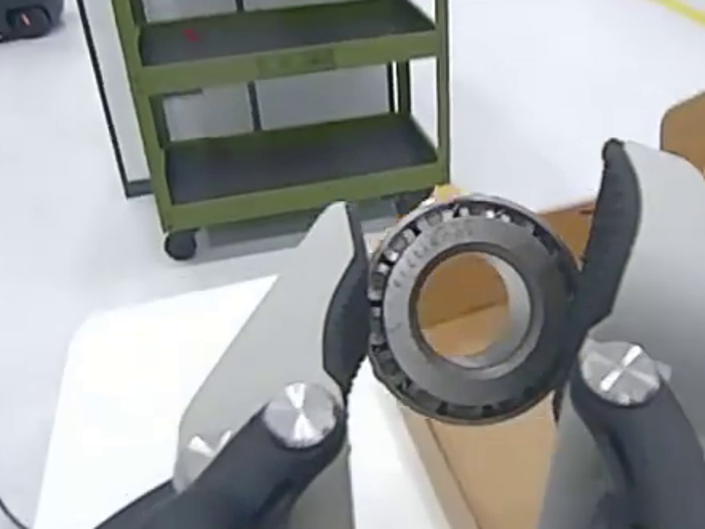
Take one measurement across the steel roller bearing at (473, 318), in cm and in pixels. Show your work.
Physical size ≈ 3.6 cm
Opposite edges: (473, 197), (473, 422)
Size in pixels = 422 - 197 = 225 px
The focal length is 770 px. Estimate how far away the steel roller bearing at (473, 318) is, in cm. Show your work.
Distance from the camera = focal length * physical size / size in pixels = 770 * 3.6 / 225 = 12.3 cm
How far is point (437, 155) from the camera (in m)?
1.690
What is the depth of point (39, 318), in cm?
148.2
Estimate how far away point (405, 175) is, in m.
1.672
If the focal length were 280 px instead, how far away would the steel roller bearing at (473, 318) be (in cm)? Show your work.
Distance from the camera = focal length * physical size / size in pixels = 280 * 3.6 / 225 = 4.5 cm
